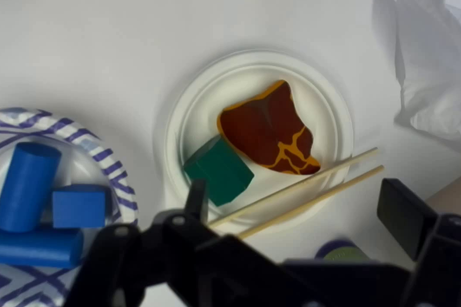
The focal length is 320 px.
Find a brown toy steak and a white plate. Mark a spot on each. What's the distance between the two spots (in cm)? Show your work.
Brown toy steak: at (260, 125), depth ≈ 25.5 cm
White plate: at (241, 75), depth ≈ 26.1 cm
Offset in the image plane ≈ 4.4 cm
Depth offset = 26.1 − 25.5 = 0.6 cm
Total distance = √(offset in the image plane² + depth offset²) = √(4.4² + 0.6²) = 4.4 cm
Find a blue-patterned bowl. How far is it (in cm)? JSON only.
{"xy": [5, 286], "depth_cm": 23.8}
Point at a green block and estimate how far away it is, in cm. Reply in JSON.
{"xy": [215, 165], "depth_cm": 24.6}
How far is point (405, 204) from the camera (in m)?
0.135
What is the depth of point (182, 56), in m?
0.254
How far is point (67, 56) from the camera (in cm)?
24.4
